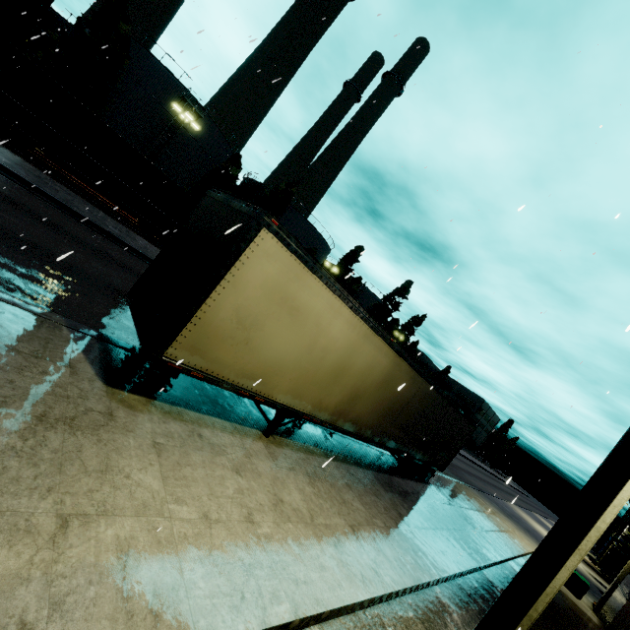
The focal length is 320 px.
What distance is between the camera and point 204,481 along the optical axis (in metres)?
4.52

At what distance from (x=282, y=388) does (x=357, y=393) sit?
2.50 metres

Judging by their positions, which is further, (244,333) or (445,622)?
(445,622)

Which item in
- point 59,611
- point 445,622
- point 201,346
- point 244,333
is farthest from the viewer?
point 445,622

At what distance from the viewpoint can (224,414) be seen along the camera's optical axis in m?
6.78

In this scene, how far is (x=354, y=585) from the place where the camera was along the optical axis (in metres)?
4.80

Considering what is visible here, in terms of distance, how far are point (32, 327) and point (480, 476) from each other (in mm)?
53404

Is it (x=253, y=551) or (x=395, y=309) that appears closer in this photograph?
(x=253, y=551)

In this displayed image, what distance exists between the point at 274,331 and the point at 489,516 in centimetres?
2071

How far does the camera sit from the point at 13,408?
3.46m

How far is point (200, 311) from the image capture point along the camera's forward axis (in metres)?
4.82

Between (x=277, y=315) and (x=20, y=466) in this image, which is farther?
(x=277, y=315)

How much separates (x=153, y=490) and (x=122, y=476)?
0.39m

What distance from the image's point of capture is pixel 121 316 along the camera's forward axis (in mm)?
8281

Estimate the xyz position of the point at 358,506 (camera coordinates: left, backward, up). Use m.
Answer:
(-1.03, -7.38, -4.48)

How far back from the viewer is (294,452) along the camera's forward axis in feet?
24.8

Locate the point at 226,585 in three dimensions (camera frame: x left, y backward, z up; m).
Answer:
(0.94, -3.37, -2.89)

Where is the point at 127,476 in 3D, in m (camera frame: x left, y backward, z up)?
(2.20, -3.70, -1.90)

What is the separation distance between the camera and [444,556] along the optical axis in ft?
27.2

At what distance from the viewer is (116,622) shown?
246 centimetres

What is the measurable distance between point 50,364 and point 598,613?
25863 mm

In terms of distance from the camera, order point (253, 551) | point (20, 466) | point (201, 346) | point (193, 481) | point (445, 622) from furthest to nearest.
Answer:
point (445, 622), point (201, 346), point (193, 481), point (253, 551), point (20, 466)

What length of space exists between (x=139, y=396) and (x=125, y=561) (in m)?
2.80
